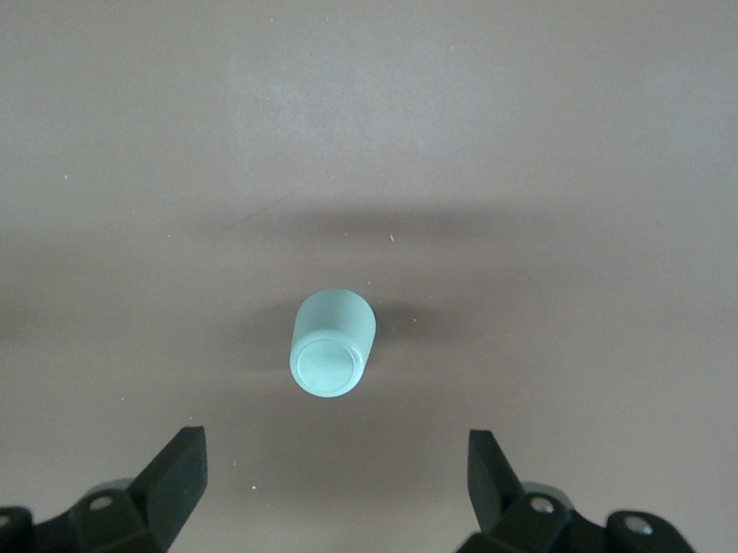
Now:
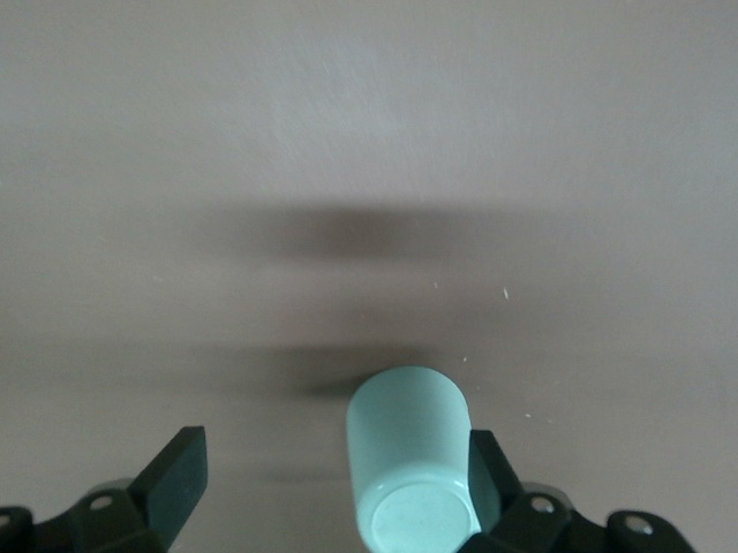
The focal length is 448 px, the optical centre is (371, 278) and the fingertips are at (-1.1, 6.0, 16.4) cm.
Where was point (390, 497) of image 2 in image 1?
[307, 349]
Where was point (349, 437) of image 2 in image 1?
[294, 329]
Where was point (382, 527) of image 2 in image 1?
[303, 367]
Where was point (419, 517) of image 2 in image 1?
[324, 362]
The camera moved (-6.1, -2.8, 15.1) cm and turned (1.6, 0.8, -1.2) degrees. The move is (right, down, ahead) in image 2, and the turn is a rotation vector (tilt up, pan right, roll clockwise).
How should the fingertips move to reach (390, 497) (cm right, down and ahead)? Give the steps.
In image 1: (307, 349)
Lens distortion: small
With the camera's turn undone = (307, 349) rotated by (-1.6, -0.8, 1.2) degrees = (299, 361)
Disparity in y = 361 − 497 = -136 px
Pixels from centre = 361 − 278 = 83 px
Depth = (focal length × move down − pixels from centre × move ahead) / disparity = (448 × (-2.8) − 83 × 15.1) / (-136) = (-1254.4 − 1253.3) / (-136) = -2507.7 / (-136) = 18.4 cm
Right of the camera = (x − centre x) × depth / focal length = (390 − 371) × 18.4 / 448 = 0.8 cm
Down from the camera = (y − centre y) × depth / focal length = (497 − 278) × 18.4 / 448 = 9.0 cm
Offset = (right, down, depth) − fingertips = (0.8, 9.0, 18.4) − (-1.1, 6.0, 16.4) = (1.9, 3.0, 2.0) cm
Between the fingers? no
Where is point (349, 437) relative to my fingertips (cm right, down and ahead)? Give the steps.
In image 1: (294, 329)
Lens distortion: small
With the camera's turn undone = (294, 329) rotated by (-1.6, -0.8, 1.2) degrees = (286, 340)
Disparity in y = 340 − 437 = -97 px
Pixels from centre = 340 − 278 = 62 px
Depth = (focal length × move down − pixels from centre × move ahead) / disparity = (448 × (-2.8) − 62 × 15.1) / (-97) = (-1254.4 − 936.2) / (-97) = -2190.6 / (-97) = 22.6 cm
Right of the camera = (x − centre x) × depth / focal length = (349 − 371) × 22.6 / 448 = -1.1 cm
Down from the camera = (y − centre y) × depth / focal length = (437 − 278) × 22.6 / 448 = 8.0 cm
Offset = (right, down, depth) − fingertips = (-1.1, 8.0, 22.6) − (-1.1, 6.0, 16.4) = (0.0, 2.0, 6.2) cm
Between the fingers? no
